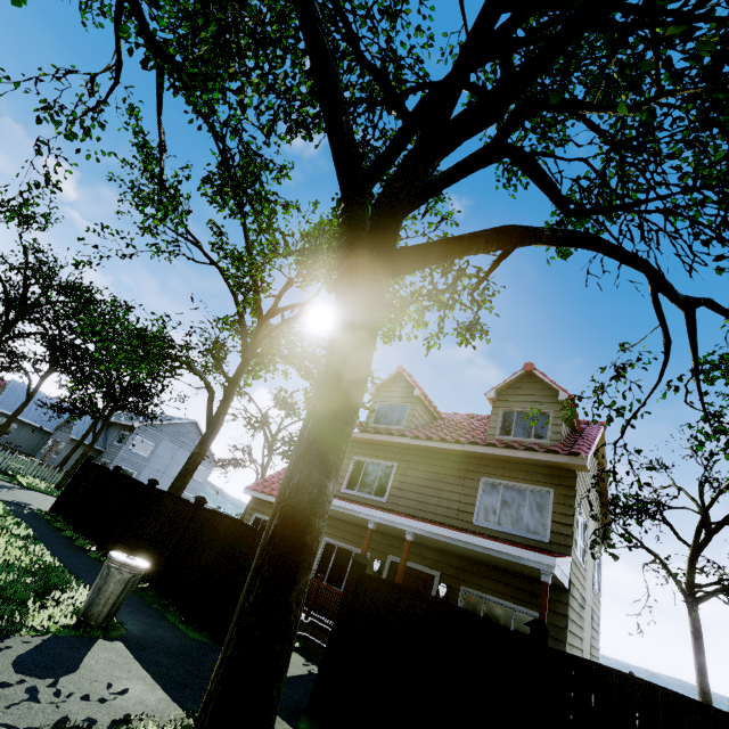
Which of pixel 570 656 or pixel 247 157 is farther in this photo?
pixel 247 157

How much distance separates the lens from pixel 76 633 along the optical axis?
5.23 m

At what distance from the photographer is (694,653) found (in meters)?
15.1

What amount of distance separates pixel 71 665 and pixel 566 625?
30.3ft

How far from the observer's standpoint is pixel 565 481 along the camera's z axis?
32.5 ft

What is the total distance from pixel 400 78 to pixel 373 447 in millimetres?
11816

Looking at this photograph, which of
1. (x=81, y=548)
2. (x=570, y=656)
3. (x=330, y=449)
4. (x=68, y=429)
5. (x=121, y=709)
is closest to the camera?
(x=330, y=449)

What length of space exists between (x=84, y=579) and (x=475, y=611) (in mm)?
9044

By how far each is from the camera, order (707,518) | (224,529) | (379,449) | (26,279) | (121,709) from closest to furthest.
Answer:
(121,709)
(224,529)
(379,449)
(707,518)
(26,279)

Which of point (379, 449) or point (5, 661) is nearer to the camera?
point (5, 661)

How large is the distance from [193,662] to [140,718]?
2019 mm

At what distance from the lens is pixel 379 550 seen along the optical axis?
11.4 metres

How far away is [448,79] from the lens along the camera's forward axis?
3.17 metres

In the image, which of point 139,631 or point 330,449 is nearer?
point 330,449

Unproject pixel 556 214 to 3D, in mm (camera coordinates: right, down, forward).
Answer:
(5525, -4312, 10492)

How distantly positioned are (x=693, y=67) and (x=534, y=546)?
33.1 ft

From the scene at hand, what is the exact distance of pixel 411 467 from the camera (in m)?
12.6

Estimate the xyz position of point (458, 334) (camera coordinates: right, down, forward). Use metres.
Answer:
(2.52, -0.81, 9.77)

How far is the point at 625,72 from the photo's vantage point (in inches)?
118

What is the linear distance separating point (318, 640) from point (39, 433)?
4567 centimetres

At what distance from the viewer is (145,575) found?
9055mm

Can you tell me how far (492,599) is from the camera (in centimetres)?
923

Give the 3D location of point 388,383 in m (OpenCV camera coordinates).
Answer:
(1.04, 0.80, 15.42)
